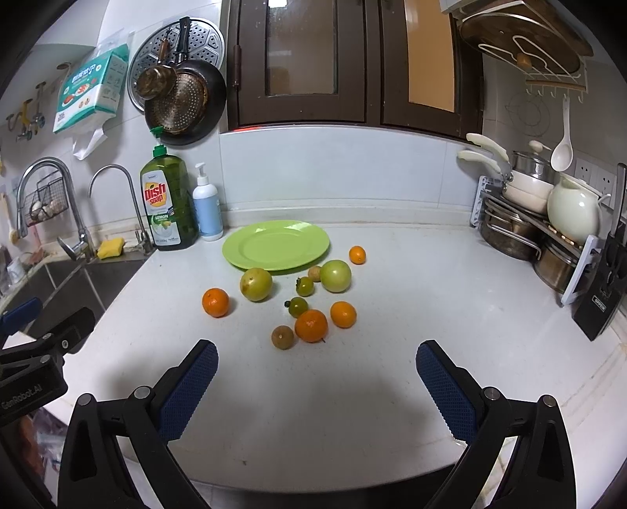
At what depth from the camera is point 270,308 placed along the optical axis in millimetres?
347

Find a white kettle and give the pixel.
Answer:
(574, 210)

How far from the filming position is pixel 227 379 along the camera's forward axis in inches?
9.48

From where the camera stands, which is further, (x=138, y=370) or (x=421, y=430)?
(x=138, y=370)

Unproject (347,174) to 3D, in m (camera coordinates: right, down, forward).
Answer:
(0.077, -0.236, 0.565)

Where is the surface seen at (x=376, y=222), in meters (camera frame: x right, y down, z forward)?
(0.160, -0.124, 0.622)

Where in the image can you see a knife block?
[604,298]

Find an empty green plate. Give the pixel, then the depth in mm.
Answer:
[276,245], 504 mm

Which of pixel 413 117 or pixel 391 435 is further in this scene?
pixel 413 117

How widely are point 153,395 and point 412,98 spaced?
762 mm

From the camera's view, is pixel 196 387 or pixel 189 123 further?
pixel 189 123

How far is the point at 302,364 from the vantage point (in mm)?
264

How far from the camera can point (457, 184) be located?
583mm

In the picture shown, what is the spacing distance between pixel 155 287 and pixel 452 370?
18.58 inches

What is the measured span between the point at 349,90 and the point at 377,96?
0.257 ft

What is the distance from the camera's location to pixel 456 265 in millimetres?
446

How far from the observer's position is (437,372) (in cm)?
8.3

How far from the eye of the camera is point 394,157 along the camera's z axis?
0.54 metres

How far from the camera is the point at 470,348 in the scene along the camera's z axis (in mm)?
268

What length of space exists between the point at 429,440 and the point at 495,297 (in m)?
0.31
